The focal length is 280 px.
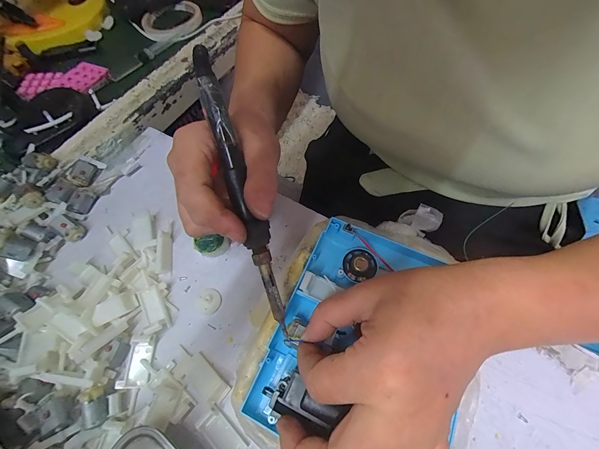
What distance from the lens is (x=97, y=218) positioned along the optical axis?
1.003 feet

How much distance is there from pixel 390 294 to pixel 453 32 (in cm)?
16.0

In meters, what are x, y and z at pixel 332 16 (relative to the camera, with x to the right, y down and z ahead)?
(0.027, -0.170, 0.227)

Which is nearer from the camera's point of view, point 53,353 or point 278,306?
point 278,306

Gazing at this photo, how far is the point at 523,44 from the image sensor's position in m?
0.155

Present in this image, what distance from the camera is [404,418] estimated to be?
0.127 meters

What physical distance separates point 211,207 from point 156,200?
0.191 metres

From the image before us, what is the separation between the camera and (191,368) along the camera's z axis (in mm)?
231

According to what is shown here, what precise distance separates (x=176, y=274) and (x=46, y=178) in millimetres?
188

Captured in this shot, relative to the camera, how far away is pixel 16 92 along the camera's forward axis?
37.7cm

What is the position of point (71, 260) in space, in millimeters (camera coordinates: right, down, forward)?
(-229, 36, 278)

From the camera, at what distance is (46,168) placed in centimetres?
30.7

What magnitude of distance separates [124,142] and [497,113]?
382mm

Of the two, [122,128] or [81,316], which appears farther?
[122,128]

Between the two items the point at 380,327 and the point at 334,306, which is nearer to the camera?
the point at 380,327

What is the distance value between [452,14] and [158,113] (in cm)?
36.1

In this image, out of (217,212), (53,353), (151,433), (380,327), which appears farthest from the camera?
(53,353)

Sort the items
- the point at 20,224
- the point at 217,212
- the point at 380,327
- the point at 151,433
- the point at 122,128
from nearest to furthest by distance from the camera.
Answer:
the point at 380,327, the point at 217,212, the point at 151,433, the point at 20,224, the point at 122,128

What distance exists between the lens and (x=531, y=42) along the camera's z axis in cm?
15.3

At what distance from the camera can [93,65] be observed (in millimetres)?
409

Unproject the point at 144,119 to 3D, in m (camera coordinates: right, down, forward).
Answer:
(-0.207, -0.140, 0.369)

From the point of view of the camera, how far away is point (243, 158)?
0.611 ft

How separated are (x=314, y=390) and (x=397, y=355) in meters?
0.050
